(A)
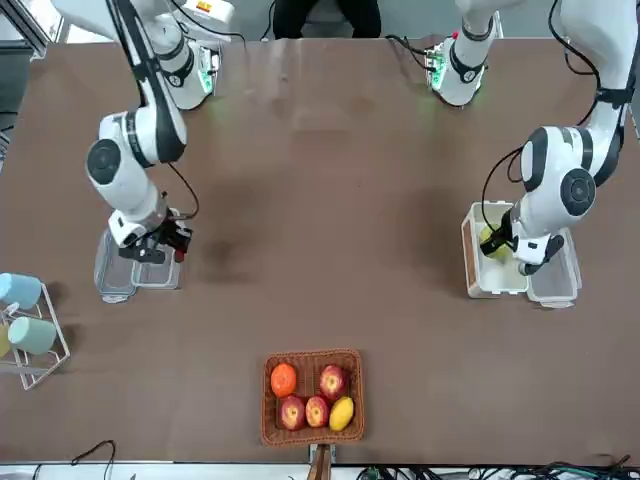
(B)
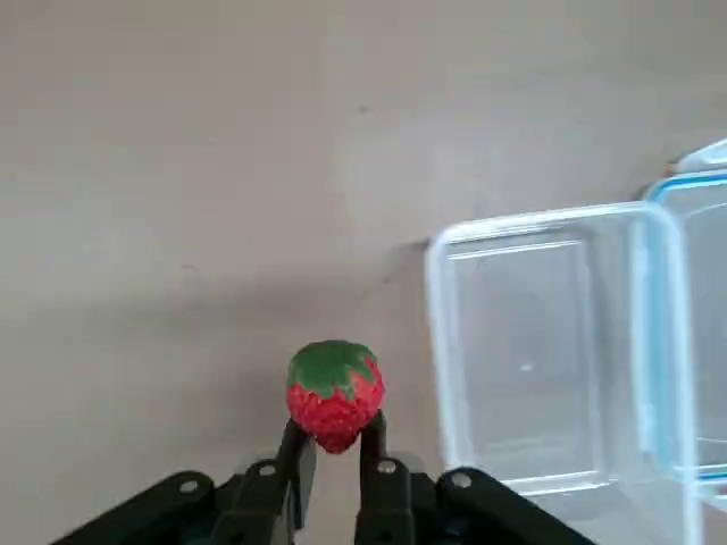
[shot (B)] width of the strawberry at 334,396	3.3 cm
